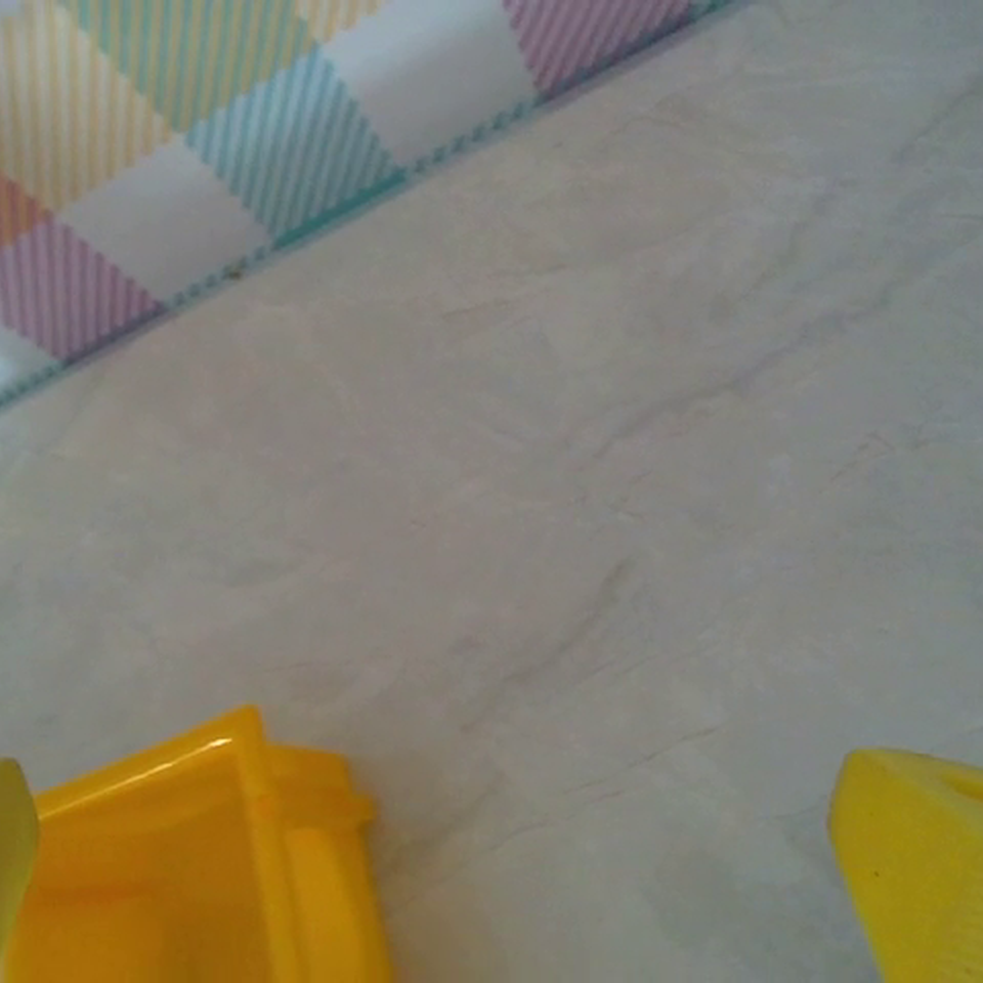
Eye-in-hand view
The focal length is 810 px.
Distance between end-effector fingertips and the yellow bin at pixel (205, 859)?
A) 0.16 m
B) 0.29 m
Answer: B
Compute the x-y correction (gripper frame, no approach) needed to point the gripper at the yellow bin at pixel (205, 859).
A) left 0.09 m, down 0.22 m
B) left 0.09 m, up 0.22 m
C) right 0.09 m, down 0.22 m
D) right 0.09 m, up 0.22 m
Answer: A
